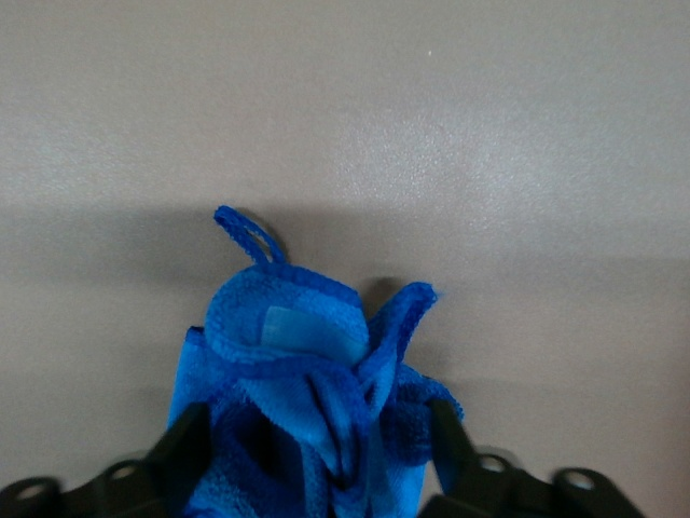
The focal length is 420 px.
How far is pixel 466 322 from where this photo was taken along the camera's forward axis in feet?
0.533

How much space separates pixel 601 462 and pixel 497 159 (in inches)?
5.14

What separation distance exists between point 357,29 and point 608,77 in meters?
0.093

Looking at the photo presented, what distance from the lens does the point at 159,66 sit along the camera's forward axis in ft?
0.497

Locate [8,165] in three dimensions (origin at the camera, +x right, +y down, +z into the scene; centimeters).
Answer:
(-12.9, -3.6, 15.7)

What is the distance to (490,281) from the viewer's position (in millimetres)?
160

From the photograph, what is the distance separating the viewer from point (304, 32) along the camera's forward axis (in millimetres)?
150

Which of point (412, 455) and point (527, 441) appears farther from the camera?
point (527, 441)

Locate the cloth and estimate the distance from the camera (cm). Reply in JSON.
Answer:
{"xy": [312, 399], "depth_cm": 11.6}

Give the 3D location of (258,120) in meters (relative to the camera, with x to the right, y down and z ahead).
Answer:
(-0.033, -0.052, 0.154)

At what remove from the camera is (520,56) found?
0.150 metres

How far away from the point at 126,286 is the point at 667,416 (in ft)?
0.728

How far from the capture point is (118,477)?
0.342 feet

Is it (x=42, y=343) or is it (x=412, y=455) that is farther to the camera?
(x=42, y=343)

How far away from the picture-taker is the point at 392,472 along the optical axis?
137 mm

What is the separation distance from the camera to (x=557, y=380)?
16.5 cm

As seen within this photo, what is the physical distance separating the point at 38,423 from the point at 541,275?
0.693 feet
